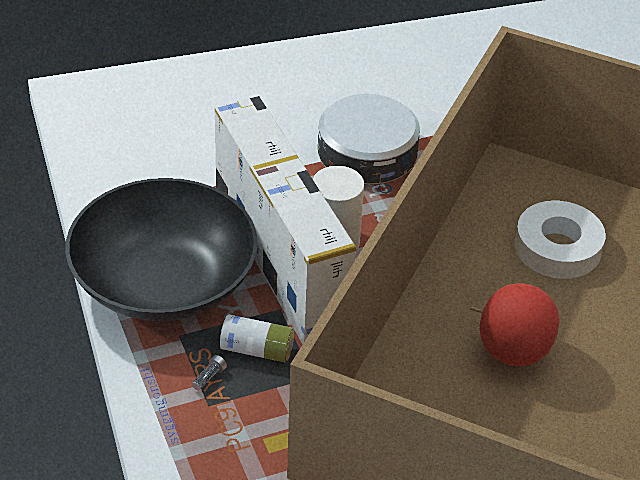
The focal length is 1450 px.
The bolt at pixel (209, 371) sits 104.7 centimeters from the camera.
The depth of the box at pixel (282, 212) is 104.8 centimeters.
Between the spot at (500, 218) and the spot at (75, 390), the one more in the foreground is the spot at (500, 218).
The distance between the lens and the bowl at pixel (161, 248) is 114.2 centimeters.
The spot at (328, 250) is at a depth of 102.2 centimeters.
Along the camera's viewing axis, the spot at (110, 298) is 109.3 centimeters out.
